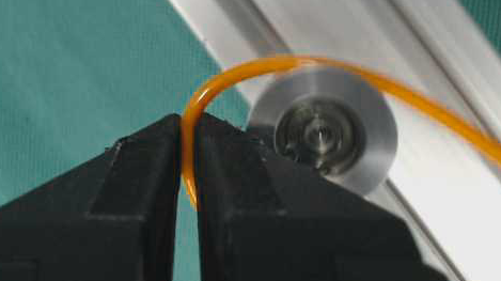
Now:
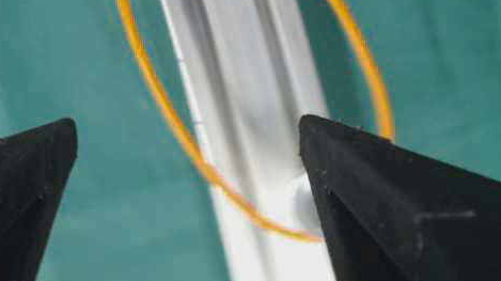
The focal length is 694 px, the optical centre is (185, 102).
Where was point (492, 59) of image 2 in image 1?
out of view
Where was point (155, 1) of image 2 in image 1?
hidden
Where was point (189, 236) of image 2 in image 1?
out of view
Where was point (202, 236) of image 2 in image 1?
out of view
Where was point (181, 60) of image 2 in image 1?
out of view
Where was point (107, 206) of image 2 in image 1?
out of view
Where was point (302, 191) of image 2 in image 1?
out of view
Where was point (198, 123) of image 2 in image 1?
out of view
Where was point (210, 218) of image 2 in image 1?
out of view
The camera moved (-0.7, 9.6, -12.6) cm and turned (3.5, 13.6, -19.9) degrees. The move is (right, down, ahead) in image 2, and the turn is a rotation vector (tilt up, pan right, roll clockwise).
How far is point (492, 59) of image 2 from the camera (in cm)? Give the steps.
Same point in image 1: out of view, so can't triangulate
Depth by eye: about 34.5 cm
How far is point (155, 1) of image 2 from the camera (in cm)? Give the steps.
Same point in image 1: hidden, so can't triangulate
Depth by eye: about 34.7 cm
